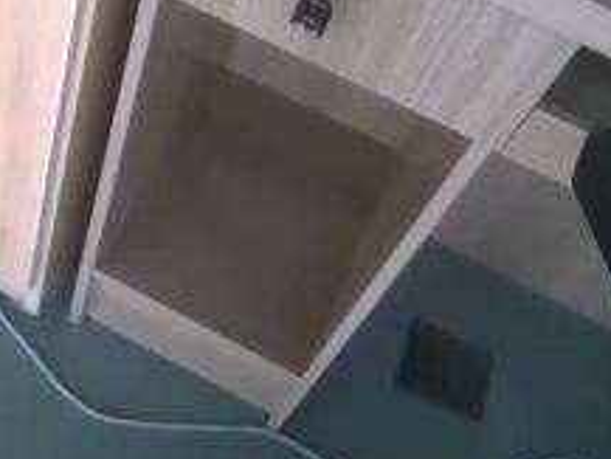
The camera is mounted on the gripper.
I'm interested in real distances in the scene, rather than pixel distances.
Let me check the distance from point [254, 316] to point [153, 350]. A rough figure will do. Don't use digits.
Fifteen centimetres
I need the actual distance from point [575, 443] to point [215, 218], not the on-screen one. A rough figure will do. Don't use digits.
Fifty-four centimetres
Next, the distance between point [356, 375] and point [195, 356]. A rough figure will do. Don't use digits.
Twenty-three centimetres
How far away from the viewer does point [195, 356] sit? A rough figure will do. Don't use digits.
One hundred nine centimetres
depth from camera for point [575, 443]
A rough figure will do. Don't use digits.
One hundred twenty-six centimetres
